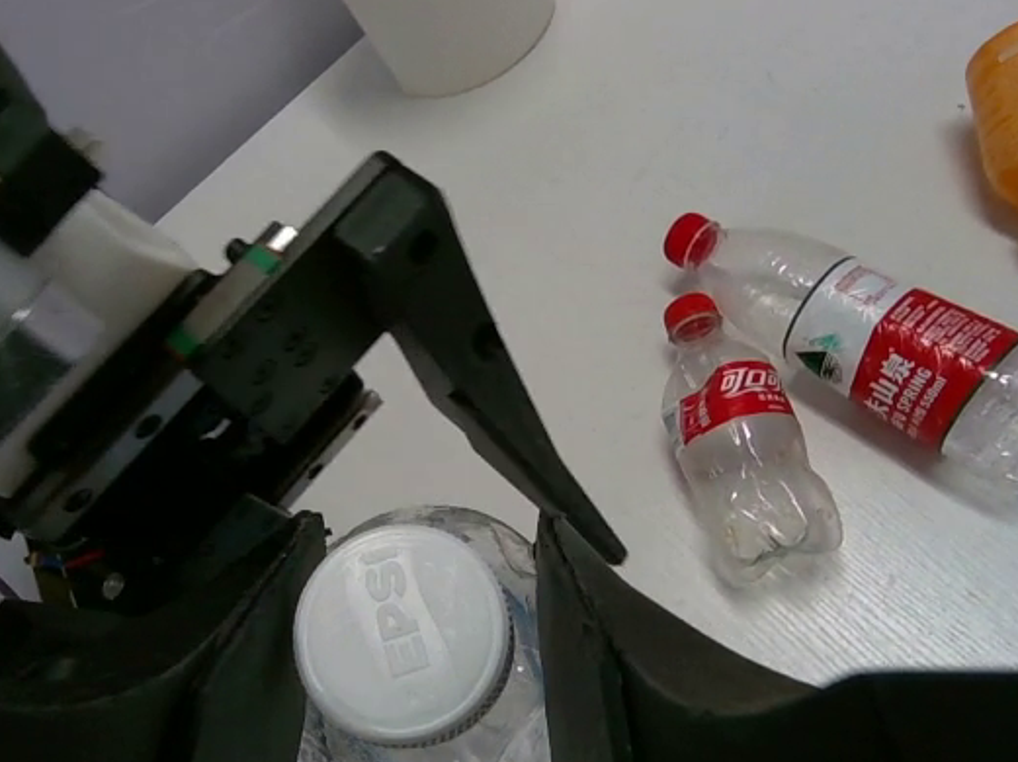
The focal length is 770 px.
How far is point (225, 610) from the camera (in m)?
0.09
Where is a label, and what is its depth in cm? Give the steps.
Position in the image: (897, 348)
Edge pixels: (814, 291), (974, 391)
Apparent span = sqrt((974 - 814)^2 + (391 - 291)^2) = 189 px
Real span ≈ 8.7 cm
Depth = focal length * real span / apparent span = 770 * 8.7 / 189 = 35.4 cm
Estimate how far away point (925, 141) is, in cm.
46.3
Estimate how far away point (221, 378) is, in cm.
16.1
